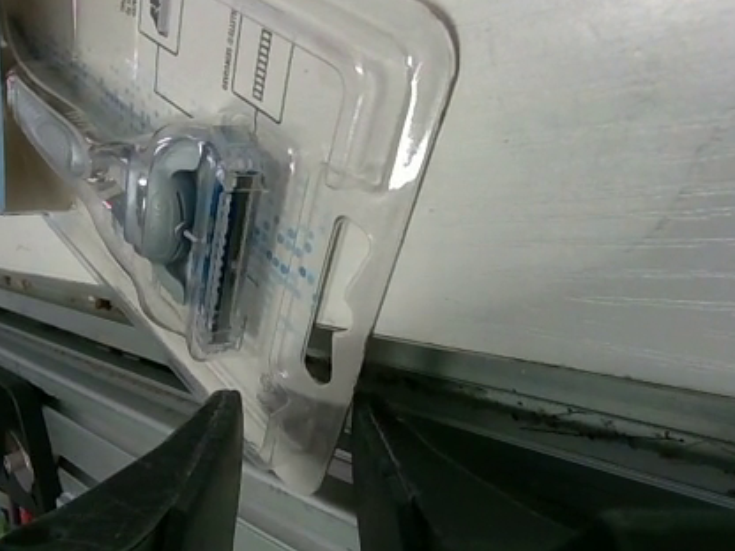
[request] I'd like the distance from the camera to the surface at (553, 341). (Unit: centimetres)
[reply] 9.9 centimetres.
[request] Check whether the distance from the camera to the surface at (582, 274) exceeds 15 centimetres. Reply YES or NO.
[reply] NO.
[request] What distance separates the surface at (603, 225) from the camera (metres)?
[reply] 0.090 metres.
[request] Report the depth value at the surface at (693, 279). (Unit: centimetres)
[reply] 8.4 centimetres.
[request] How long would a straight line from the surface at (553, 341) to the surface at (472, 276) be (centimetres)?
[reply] 1.6 centimetres.
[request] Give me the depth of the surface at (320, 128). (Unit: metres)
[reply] 0.120 metres.
